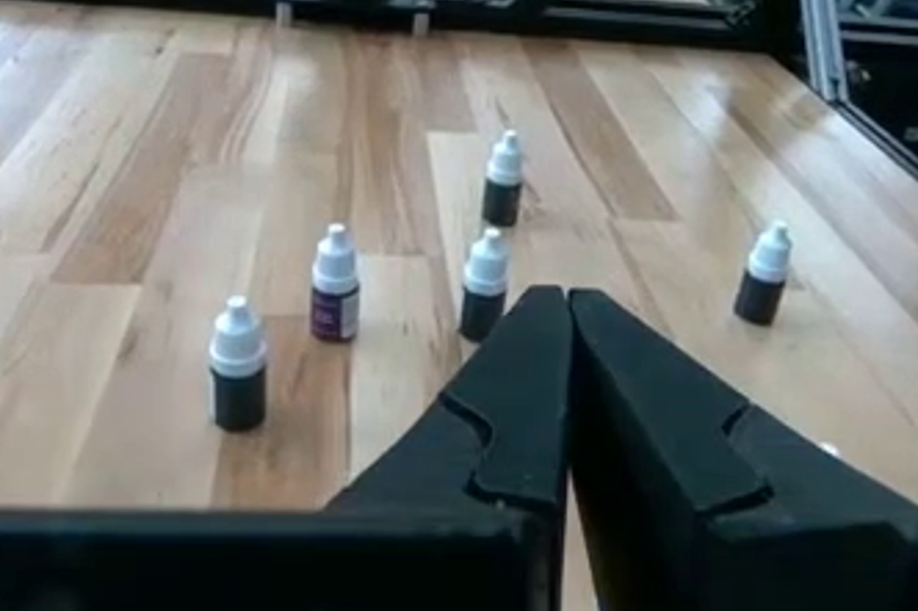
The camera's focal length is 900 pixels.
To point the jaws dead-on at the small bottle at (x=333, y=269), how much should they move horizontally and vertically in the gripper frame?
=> 7.5 cm left, 9.7 cm down
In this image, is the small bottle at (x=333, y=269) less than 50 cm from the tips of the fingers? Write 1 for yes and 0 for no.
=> 1
